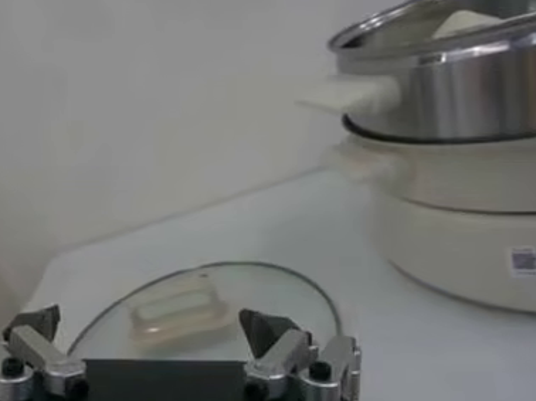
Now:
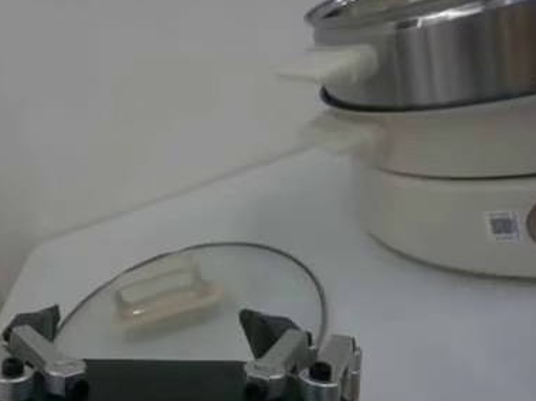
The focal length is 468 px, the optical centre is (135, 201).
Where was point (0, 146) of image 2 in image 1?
[23, 158]
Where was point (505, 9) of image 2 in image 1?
[532, 49]
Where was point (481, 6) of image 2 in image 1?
[507, 44]
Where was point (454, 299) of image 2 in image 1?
[474, 332]
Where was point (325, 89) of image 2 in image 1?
[347, 117]
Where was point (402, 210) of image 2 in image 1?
[422, 240]
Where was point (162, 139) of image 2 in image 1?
[182, 155]
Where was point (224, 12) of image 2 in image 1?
[248, 32]
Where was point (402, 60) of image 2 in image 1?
[425, 93]
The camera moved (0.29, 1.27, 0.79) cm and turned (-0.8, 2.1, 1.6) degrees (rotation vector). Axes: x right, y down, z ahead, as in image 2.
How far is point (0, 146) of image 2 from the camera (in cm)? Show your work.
In image 1: (23, 158)
Lens distortion: small
Without the rotation = (23, 158) rotated by (0.8, -2.1, -1.6) degrees = (3, 154)
Disparity in y = 154 - 146 = 8 px, too small to triangulate
Estimated depth ≈ 74.5 cm
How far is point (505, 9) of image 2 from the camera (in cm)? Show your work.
In image 1: (532, 49)
Lens distortion: small
Without the rotation = (532, 49) rotated by (0.8, -2.1, -1.6) degrees = (501, 36)
Disparity in y = 36 - 9 = 27 px
Pixels from centre = 36 - 201 = -165 px
Depth = (focal length × move down - pixels from centre × move ahead) / disparity = (468 × 1.27 - (-165) × 0.79) / 27 = (594.36 - (-130.35)) / 27 = 724.71 / 27 = 26.8 cm
